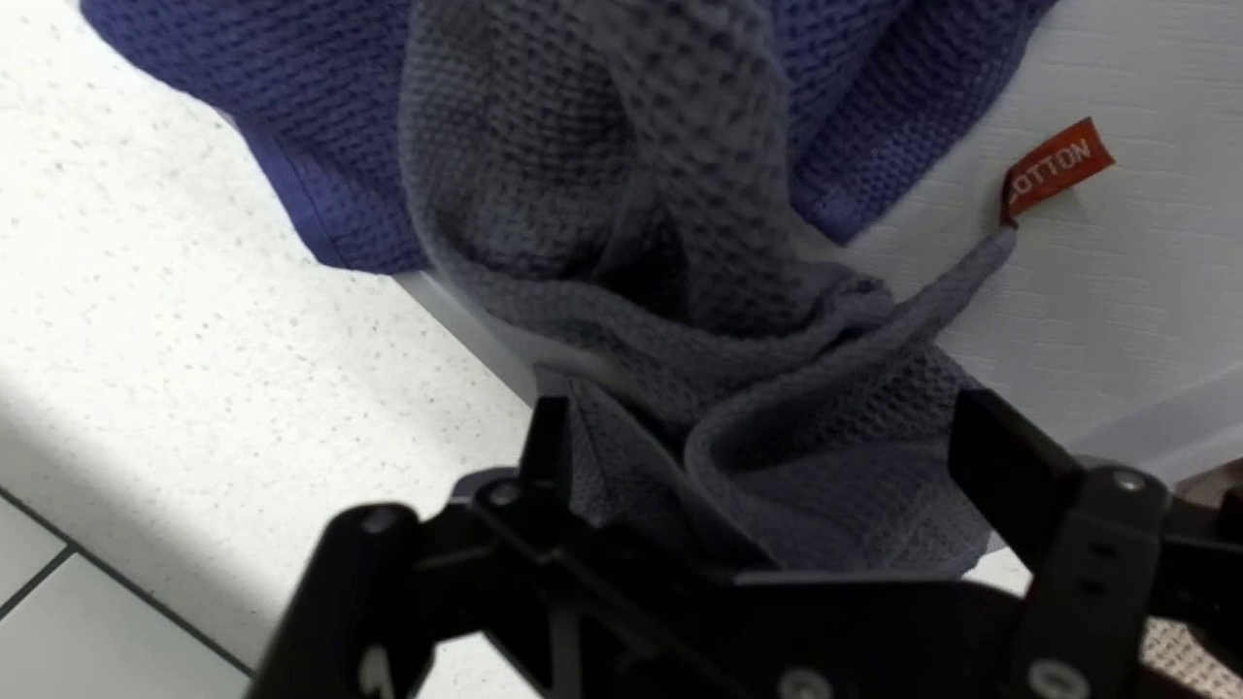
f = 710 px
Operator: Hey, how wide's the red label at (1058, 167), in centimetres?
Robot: 1.3 cm
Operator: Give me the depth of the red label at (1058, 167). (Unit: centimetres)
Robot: 18.3 cm
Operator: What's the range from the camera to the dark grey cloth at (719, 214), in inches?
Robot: 5.2 in
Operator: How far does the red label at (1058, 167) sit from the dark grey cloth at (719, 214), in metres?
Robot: 0.109 m
